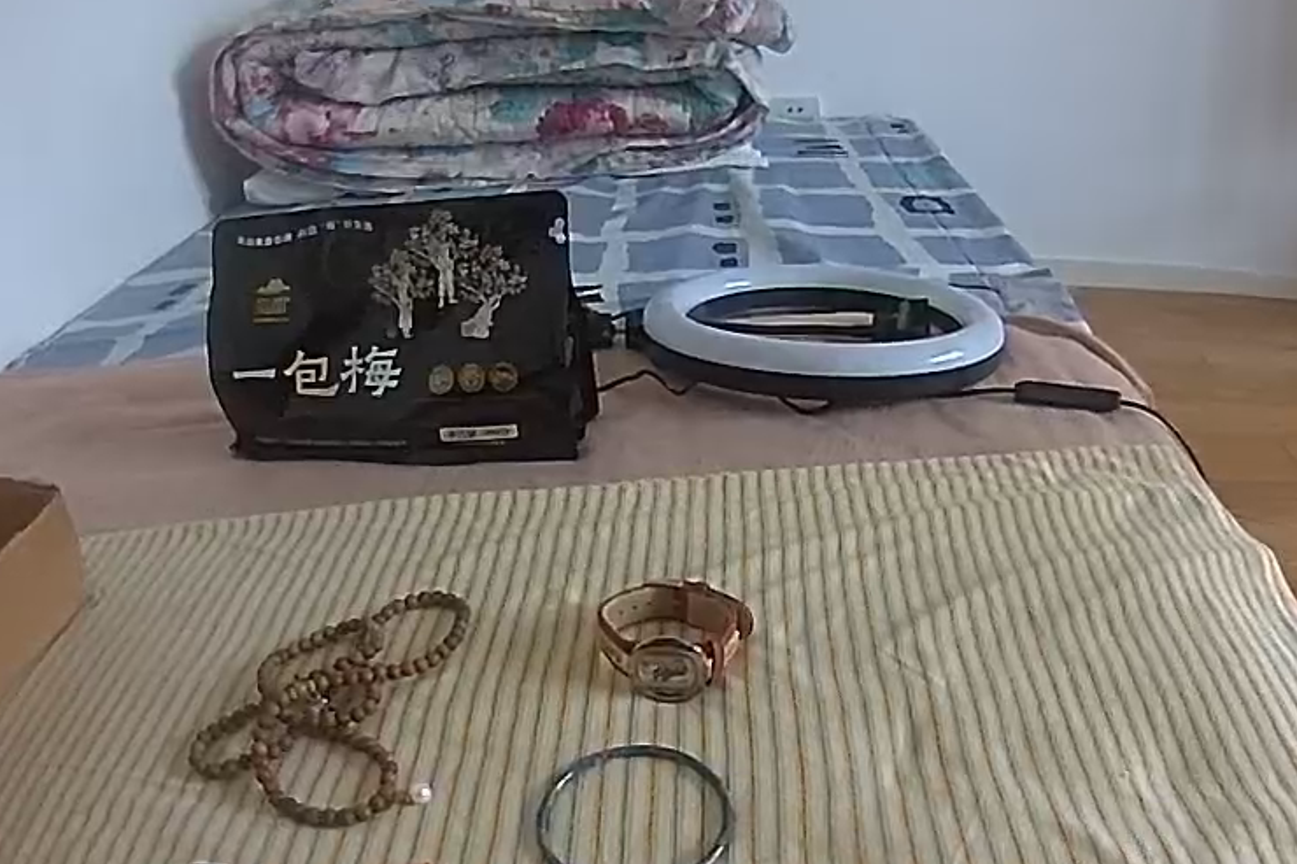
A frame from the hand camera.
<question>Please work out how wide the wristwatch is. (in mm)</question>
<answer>Around 61 mm</answer>
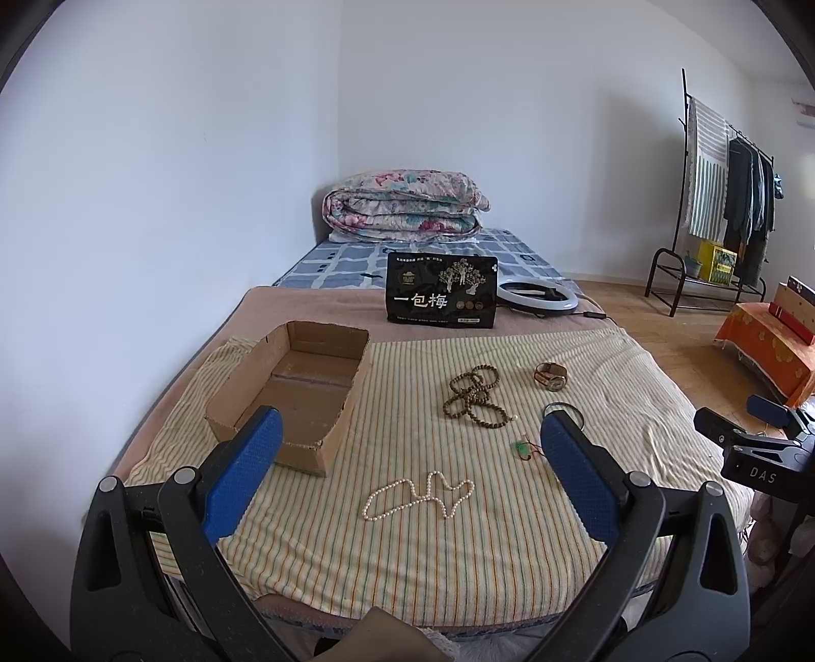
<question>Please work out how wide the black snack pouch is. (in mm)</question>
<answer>Around 152 mm</answer>
